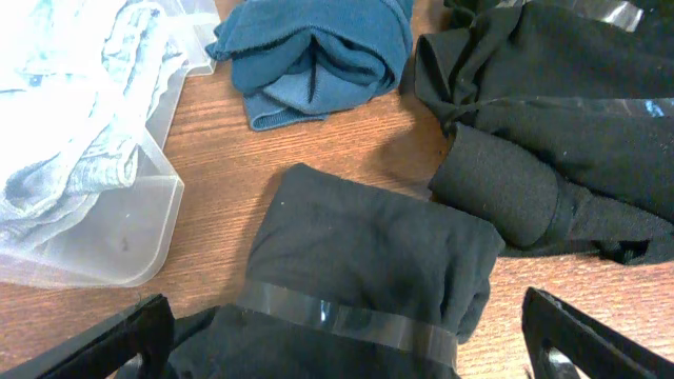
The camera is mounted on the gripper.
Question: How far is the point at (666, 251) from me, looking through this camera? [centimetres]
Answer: The camera is 16 cm from the point at (666, 251).

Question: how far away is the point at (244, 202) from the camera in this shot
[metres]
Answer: Around 0.21 m.

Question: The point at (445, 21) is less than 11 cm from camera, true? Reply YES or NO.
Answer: NO

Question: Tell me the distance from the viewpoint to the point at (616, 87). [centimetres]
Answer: Around 18 cm.

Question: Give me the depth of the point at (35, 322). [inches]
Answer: The point at (35, 322) sits about 7 in away.

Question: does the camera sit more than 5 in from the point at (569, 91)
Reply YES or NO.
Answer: YES

